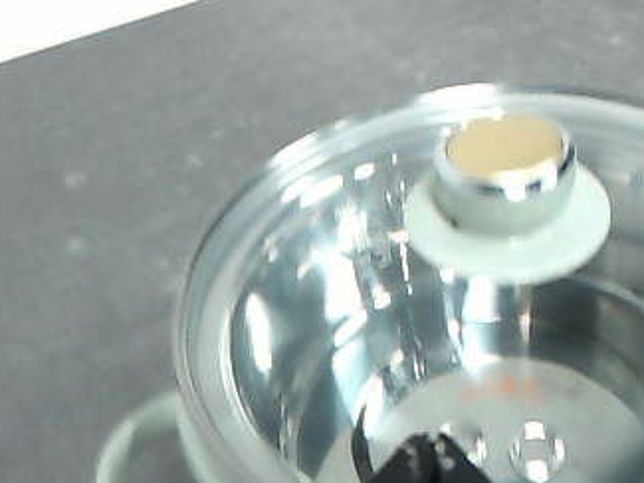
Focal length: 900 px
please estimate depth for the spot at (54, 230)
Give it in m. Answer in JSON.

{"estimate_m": 0.601}

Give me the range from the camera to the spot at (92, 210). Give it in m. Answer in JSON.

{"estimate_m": 0.610}

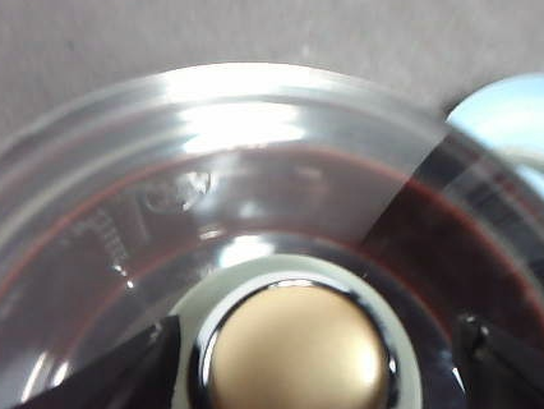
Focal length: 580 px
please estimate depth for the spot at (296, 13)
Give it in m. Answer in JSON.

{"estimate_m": 0.428}

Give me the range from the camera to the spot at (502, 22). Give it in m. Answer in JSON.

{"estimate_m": 0.435}

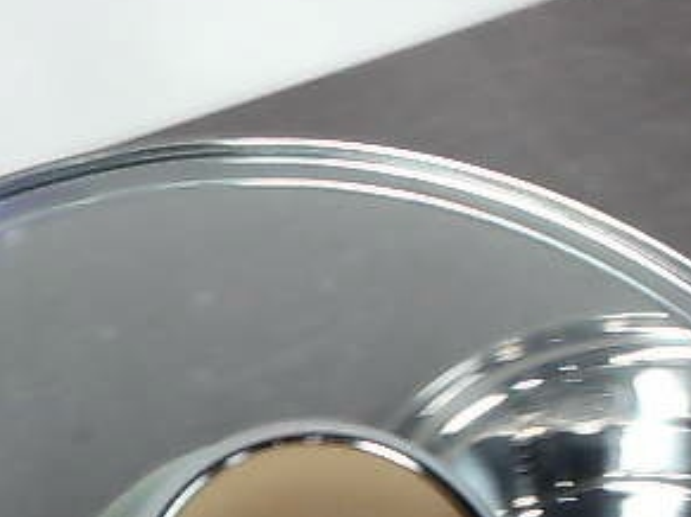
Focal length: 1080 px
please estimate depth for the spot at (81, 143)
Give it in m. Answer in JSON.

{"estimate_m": 0.813}

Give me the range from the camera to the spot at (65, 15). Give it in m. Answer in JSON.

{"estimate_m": 0.759}

